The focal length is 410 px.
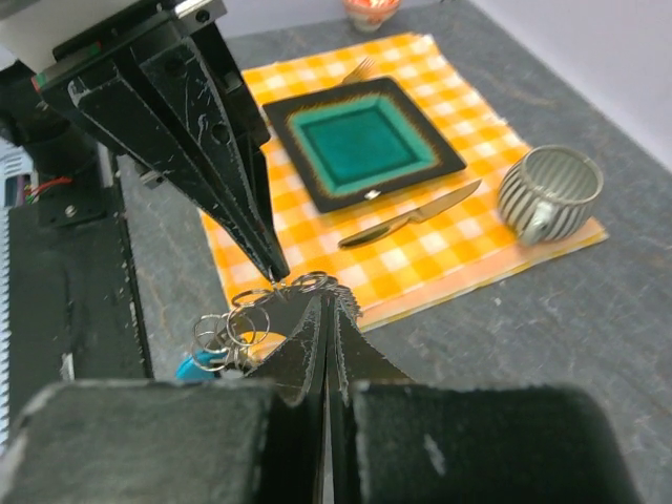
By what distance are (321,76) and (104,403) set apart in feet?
2.198

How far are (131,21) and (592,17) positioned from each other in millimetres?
724

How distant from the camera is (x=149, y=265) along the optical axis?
1.457 feet

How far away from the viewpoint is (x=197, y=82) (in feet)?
0.539

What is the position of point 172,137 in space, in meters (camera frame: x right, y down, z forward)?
(-0.069, -0.050, 0.175)

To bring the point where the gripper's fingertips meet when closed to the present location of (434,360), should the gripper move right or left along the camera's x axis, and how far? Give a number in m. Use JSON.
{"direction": "right", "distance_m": 0.099}

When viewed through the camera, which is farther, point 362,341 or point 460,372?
point 460,372

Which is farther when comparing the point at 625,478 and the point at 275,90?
the point at 275,90

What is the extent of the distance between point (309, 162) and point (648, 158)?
482 mm

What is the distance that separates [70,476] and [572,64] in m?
0.838

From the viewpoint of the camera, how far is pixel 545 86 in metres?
0.662

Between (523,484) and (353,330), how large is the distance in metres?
0.084

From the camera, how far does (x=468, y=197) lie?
513 millimetres

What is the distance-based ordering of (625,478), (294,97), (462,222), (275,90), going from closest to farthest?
(625,478), (462,222), (294,97), (275,90)

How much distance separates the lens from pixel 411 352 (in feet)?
1.322

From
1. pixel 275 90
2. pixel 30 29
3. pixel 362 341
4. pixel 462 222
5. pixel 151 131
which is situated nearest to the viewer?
pixel 362 341

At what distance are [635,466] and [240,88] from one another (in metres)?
0.435

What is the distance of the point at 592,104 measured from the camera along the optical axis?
0.643 m

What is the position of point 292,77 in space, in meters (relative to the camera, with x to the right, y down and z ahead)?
(-0.064, -0.272, 0.632)

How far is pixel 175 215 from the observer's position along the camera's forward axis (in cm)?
48.3

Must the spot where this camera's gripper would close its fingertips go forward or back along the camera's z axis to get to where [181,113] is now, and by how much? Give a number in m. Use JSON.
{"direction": "forward", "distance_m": 0.021}

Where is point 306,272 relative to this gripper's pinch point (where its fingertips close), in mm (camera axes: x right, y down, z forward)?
(-28, 0, 294)

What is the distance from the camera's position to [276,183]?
51.1cm

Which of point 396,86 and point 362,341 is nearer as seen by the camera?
point 362,341

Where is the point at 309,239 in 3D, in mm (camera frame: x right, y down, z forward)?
(-28, -15, 466)

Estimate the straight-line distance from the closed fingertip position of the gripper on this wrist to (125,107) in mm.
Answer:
111

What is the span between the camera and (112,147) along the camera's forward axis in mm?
183
